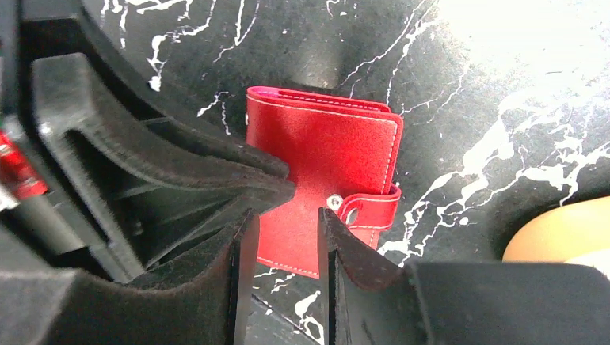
- I'm checking: the point at <66, 236> further than 20 cm from the camera? Write 1 for yes and 0 for no.
- 0
- which is nearer, the point at <40, 224> or the point at <294, 138>
- That's the point at <40, 224>.
- The point at <522, 195> nearer to the lens than the point at <575, 248>? Write 1 for yes and 0 for no.
- 0
- is the point at <259, 27> closer than 30 cm to the camera
Write 1 for yes and 0 for no.
- 1
- The point at <608, 1> — depth in centimeters? No need to be exact.
- 13 cm.
- how far is it the point at <575, 248> to the point at <294, 138>
Answer in centimeters. No need to be exact.
- Just about 13 cm.
- Give an estimate of the distance between the point at <608, 1> and the point at <40, 224>. Answer in centimeters. No need to be exact.
- Somewhere around 21 cm.
